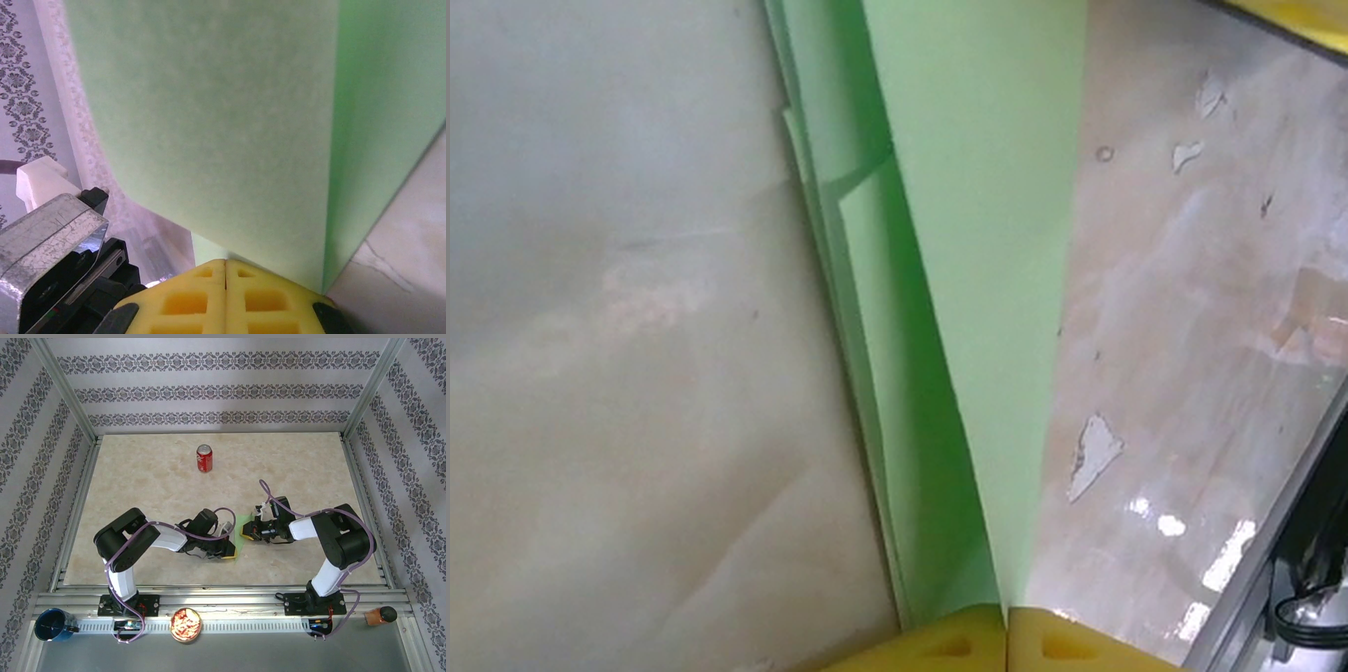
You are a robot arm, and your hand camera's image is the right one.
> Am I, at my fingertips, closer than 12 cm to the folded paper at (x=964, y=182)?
Yes.
